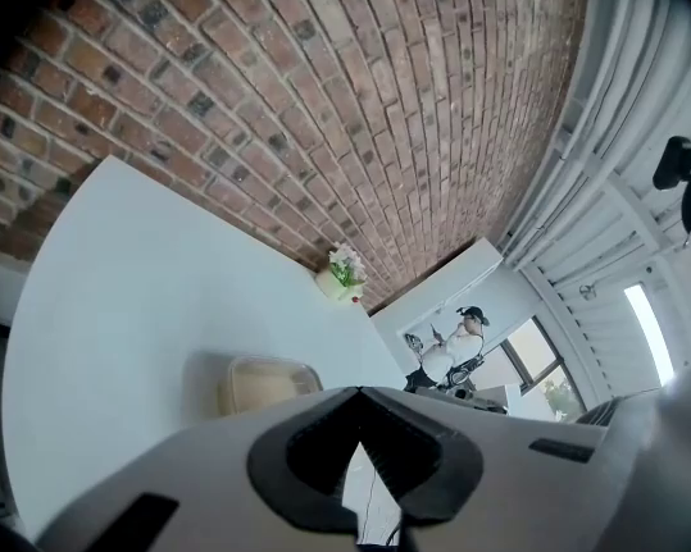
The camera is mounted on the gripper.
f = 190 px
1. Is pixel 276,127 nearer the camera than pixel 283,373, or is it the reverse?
pixel 283,373
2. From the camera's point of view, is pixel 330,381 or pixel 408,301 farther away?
pixel 408,301
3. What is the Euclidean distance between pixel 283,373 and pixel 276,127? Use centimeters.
approx. 46.0 cm
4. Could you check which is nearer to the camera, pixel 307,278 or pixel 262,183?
pixel 262,183
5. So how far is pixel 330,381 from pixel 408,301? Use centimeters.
approx. 122.4 cm
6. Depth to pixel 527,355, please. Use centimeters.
approx. 189.1 cm
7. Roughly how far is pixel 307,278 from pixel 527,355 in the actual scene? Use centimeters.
approx. 311.3 cm
